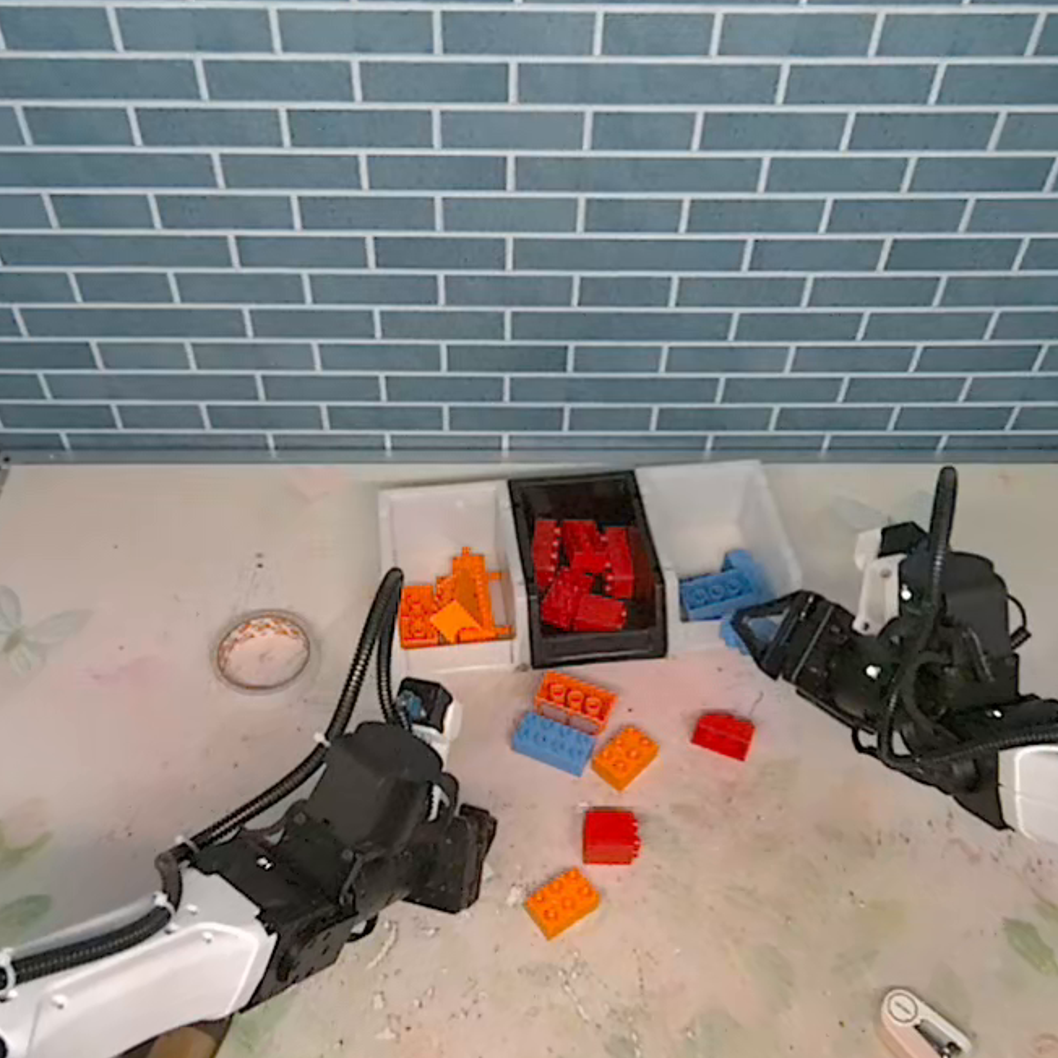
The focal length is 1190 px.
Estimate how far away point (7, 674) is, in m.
1.076
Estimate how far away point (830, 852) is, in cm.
95.9
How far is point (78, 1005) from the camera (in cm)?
50.2
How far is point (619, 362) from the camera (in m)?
1.178
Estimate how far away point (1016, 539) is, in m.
1.188
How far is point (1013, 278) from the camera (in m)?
1.100
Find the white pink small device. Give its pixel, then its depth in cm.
(920, 1034), 84.6 cm
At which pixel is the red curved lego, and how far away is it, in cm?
(711, 731), 102.0 cm
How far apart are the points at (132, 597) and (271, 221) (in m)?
0.370
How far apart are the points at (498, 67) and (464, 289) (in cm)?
21.8
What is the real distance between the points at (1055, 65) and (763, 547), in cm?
45.7
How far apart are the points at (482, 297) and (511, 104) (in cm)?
19.3
